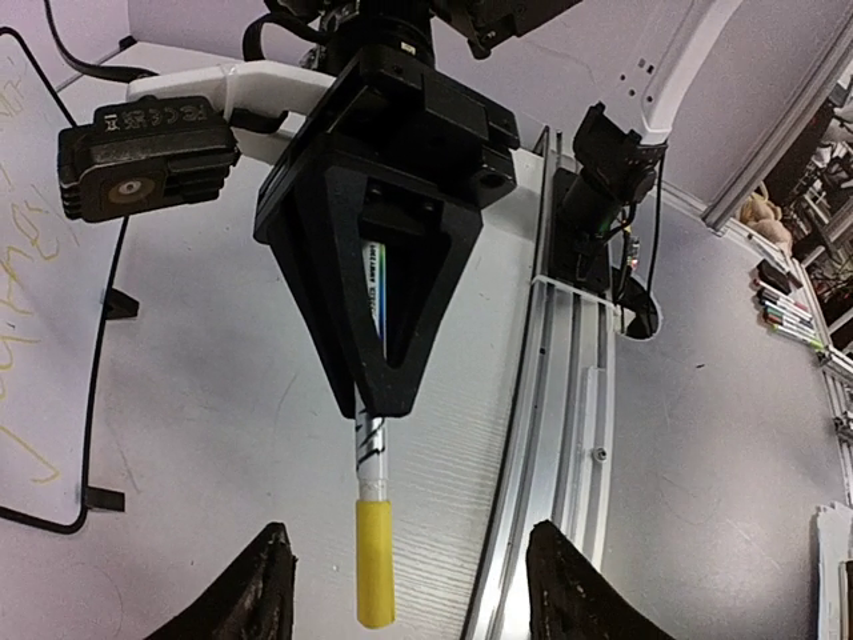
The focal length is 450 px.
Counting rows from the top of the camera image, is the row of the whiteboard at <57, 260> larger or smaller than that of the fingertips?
smaller
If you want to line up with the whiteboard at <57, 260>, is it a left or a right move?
left
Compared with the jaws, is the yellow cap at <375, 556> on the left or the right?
left
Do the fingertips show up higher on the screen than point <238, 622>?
yes
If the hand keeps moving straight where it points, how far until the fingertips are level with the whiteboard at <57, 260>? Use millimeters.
177 millimeters
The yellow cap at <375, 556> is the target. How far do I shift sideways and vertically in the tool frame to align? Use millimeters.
left 13 millimeters; down 34 millimeters
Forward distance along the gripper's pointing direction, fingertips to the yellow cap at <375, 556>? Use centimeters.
2 centimeters
